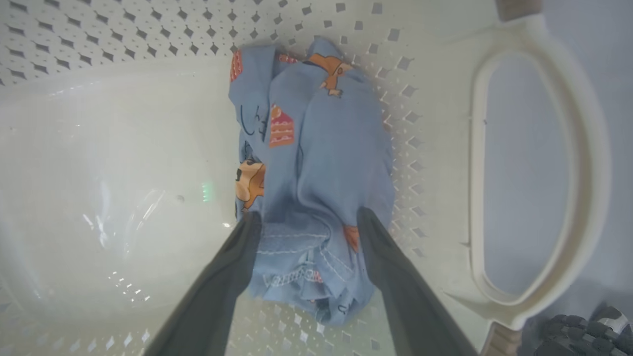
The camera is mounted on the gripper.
The z-distance from the camera to the surface at 156,294 is 211 mm.
The distance from the camera to the surface at 142,287 is 210 mm.
Between the surface at 119,297 and the surface at 283,137, the one closer to the camera is the surface at 283,137.
From the lens, the surface at 48,192 is about 185 mm away.
The photo places the surface at 101,295 at a depth of 198 mm.
Seen from the camera, the surface at 160,290 lies at a depth of 212 mm.
The segment joining the surface at 160,290 and the surface at 48,192 has a length of 123 mm.
